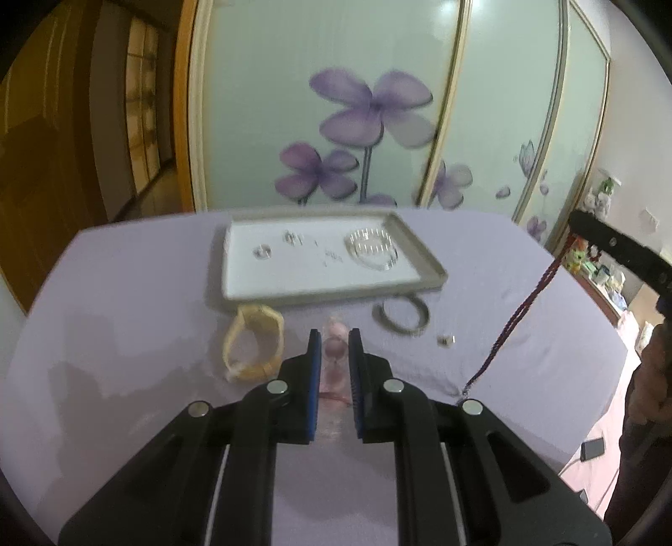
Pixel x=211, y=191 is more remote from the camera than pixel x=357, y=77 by 11.9 cm.
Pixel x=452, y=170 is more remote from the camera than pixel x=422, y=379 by 71.0 cm.
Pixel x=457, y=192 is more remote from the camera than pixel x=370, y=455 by 86.5 cm.
